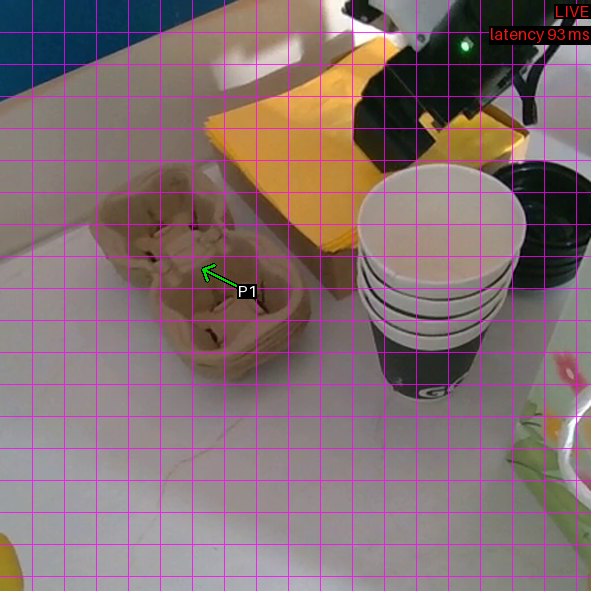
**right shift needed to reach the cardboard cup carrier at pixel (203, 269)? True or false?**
false

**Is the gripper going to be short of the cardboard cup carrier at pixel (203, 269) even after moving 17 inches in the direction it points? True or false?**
false

